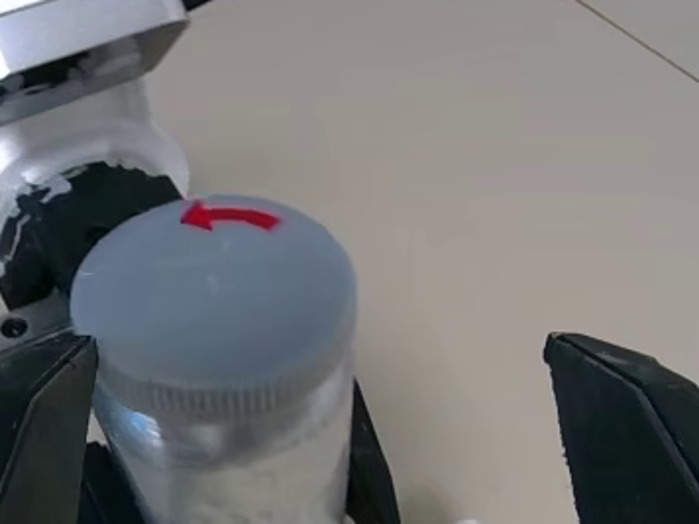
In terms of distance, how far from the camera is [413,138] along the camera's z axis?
49.9 cm

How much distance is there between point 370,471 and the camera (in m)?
0.166

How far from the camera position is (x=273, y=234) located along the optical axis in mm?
134

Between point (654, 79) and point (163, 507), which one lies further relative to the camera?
point (654, 79)

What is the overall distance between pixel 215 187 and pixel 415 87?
17.6 cm

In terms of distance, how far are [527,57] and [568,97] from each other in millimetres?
59

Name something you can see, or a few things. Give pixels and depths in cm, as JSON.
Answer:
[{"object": "round grey ribbed cap", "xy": [213, 309], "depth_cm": 12.0}]

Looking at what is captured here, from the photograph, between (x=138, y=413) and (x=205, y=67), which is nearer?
(x=138, y=413)

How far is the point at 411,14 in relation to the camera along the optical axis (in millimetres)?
639

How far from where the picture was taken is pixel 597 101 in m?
0.546

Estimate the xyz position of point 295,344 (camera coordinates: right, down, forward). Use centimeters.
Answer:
(-0.8, 1.2, 11.5)

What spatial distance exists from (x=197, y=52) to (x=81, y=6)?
18.20 inches

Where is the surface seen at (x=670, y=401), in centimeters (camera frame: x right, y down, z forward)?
(3.9, 1.7, 9.8)

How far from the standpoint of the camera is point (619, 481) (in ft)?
0.329

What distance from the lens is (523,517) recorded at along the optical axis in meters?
0.298

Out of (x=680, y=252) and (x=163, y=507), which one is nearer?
(x=163, y=507)

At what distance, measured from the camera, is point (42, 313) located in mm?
159

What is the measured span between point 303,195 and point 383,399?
15.2 cm
